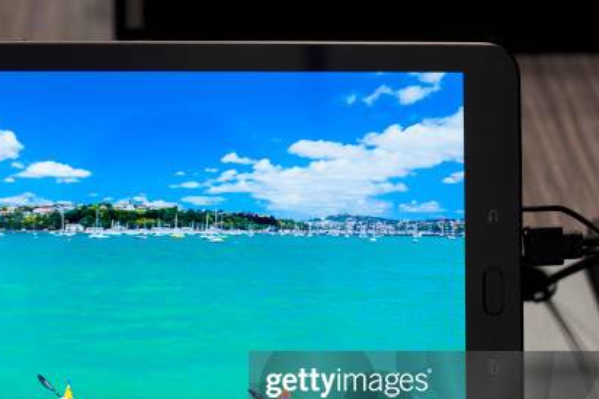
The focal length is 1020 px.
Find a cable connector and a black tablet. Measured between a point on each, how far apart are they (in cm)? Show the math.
Cable connector: pixel (551, 246), depth ≈ 36.7 cm
Black tablet: pixel (154, 294), depth ≈ 34.3 cm
Difference across the image ≈ 14.4 cm
Depth difference = 36.7 - 34.3 = 2.4 cm
Distance = √(difference across the image² + depth difference²) = √(14.4² + 2.4²) = 14.6 cm
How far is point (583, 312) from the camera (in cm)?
41.6
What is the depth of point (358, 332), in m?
0.342
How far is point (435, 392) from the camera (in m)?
0.337
